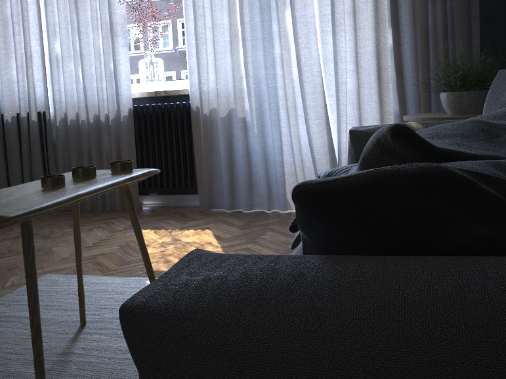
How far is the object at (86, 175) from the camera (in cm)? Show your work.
Edge pixels: (41, 182), (131, 163)
Actual span ≈ 27.6 cm
Span in pixels = √((131 − 41)² + (182 − 163)²) = 92 px
Focal length ≈ 580 px
Depth = focal length × actual span / span in pixels = 580 × 27.6 / 92 = 174.0 cm
